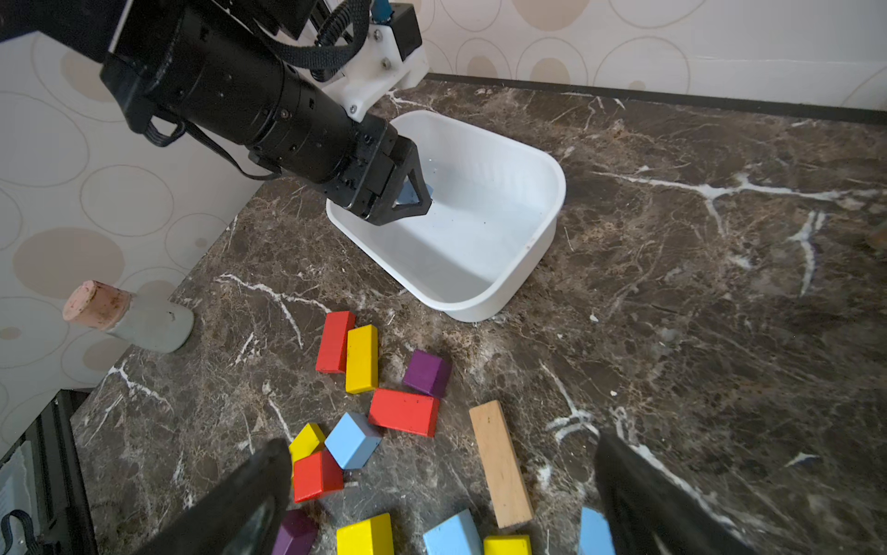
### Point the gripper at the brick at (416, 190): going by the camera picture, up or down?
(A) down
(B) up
(B) up

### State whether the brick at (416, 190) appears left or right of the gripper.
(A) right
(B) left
(B) left

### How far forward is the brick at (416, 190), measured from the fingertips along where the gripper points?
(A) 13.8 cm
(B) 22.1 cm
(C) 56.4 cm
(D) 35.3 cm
(B) 22.1 cm

